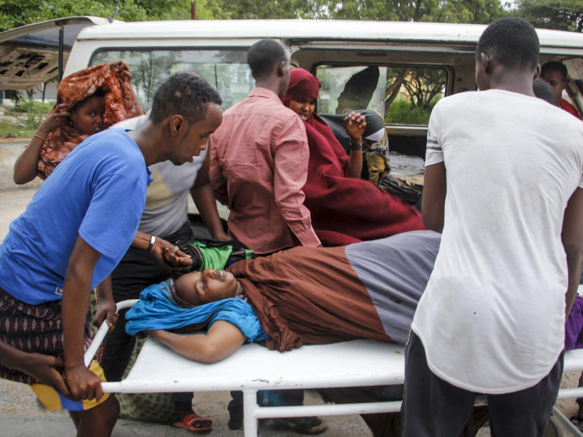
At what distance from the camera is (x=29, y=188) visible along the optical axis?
8028 mm

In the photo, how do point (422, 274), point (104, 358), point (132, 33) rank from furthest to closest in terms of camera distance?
point (132, 33)
point (104, 358)
point (422, 274)

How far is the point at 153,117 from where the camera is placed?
1.57m

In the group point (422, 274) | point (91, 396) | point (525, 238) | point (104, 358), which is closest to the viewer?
point (525, 238)

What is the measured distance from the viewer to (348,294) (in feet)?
6.38

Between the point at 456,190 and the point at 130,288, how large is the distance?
154 cm

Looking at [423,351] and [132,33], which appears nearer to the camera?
[423,351]

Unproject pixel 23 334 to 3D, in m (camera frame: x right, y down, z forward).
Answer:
(-0.83, 0.36, 1.57)

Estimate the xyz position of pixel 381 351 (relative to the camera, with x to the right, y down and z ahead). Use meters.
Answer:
(0.34, 0.50, 1.88)

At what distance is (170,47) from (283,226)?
1.37 m

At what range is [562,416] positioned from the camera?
2.10 meters

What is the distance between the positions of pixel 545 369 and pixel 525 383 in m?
0.07

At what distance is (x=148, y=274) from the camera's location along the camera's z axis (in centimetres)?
229

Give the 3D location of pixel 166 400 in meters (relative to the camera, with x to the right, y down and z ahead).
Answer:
(-0.61, 0.89, 2.47)

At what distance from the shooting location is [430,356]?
54.4 inches

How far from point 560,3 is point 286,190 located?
1795 centimetres

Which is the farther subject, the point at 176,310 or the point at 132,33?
the point at 132,33

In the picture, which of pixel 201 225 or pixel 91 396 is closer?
pixel 91 396

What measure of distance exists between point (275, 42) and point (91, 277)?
5.03ft

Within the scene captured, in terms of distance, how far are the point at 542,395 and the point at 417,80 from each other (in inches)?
282

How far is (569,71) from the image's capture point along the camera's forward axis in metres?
3.34

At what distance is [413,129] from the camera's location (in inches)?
187

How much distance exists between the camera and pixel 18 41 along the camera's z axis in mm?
4469
